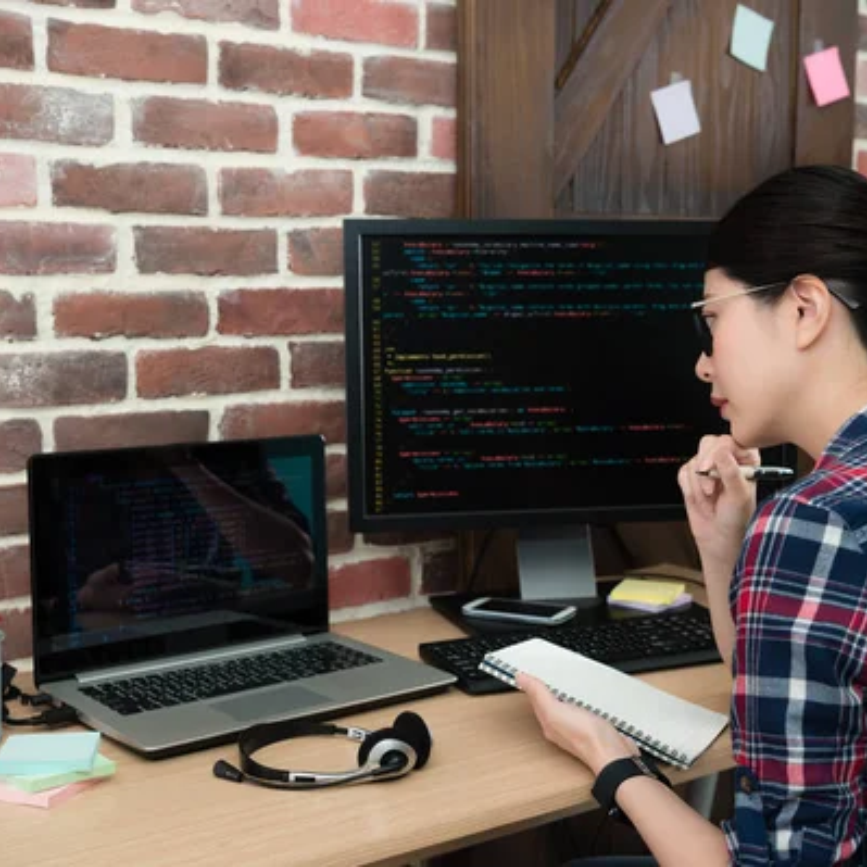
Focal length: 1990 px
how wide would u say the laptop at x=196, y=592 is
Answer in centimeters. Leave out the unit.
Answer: 41.7
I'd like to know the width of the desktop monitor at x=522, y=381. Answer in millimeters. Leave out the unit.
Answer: 472
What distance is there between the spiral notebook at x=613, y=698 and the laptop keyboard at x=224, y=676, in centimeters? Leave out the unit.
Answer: 37.0
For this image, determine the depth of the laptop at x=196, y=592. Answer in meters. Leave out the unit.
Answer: 1.922
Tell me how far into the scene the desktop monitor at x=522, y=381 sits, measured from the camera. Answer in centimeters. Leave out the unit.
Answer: 208.3
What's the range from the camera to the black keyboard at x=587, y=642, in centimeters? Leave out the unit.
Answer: 197.2
